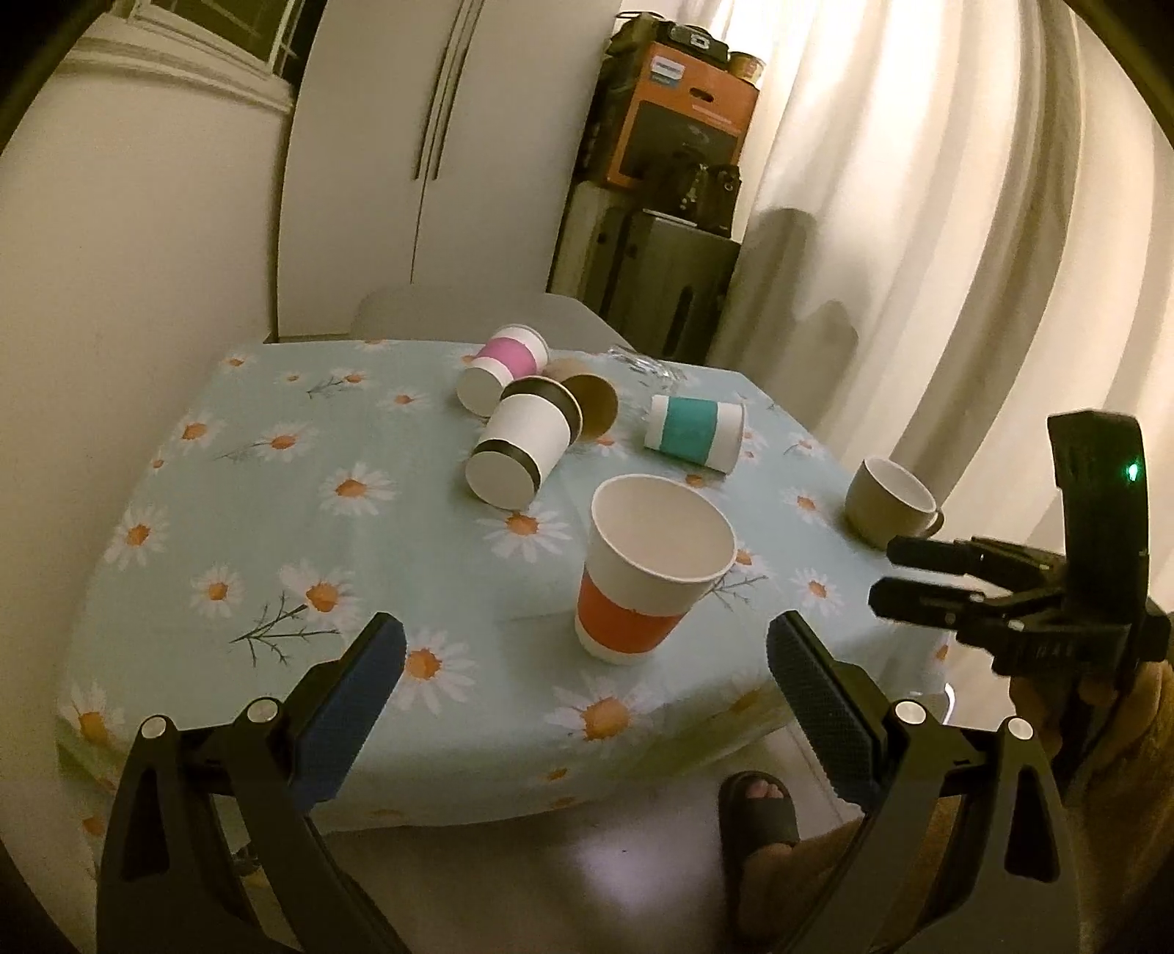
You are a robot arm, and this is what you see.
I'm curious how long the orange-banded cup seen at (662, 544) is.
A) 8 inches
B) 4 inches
B
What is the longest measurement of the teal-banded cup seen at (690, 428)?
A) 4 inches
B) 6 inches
A
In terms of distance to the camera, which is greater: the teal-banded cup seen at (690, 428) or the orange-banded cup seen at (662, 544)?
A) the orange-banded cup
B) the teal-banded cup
B
